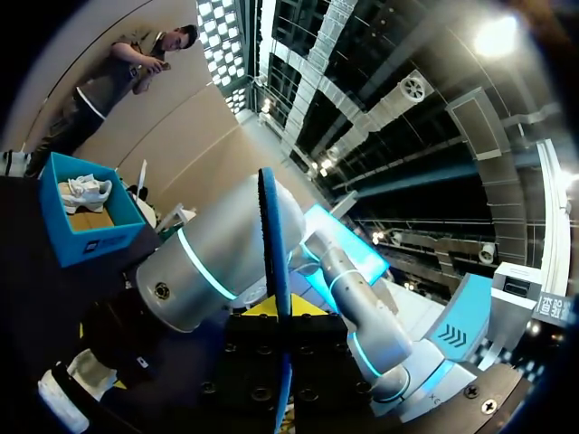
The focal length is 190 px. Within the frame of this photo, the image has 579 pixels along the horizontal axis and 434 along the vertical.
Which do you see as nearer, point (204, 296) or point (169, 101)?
point (204, 296)

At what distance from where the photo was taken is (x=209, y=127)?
2165mm

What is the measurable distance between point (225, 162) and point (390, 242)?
737.8 cm

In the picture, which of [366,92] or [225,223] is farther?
[366,92]

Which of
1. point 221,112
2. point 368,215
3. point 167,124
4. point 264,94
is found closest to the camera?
point 167,124

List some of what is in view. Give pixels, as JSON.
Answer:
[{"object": "insole", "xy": [275, 244]}]

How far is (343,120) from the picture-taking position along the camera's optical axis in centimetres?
470.2

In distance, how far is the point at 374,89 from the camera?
3.241 meters

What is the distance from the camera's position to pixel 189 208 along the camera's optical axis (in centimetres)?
226.5

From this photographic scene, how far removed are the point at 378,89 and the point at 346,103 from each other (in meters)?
0.934

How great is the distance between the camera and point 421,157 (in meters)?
3.718

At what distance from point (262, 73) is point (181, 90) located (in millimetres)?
4861

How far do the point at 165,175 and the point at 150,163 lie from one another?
0.298 m

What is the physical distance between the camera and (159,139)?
6.031 ft

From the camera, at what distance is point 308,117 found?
5.505m

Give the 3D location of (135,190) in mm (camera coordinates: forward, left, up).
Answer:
(1474, 1549, 318)

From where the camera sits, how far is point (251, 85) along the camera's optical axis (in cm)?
580.2

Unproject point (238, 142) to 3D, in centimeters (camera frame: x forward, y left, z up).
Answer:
(239.8, 67.1, 108.1)
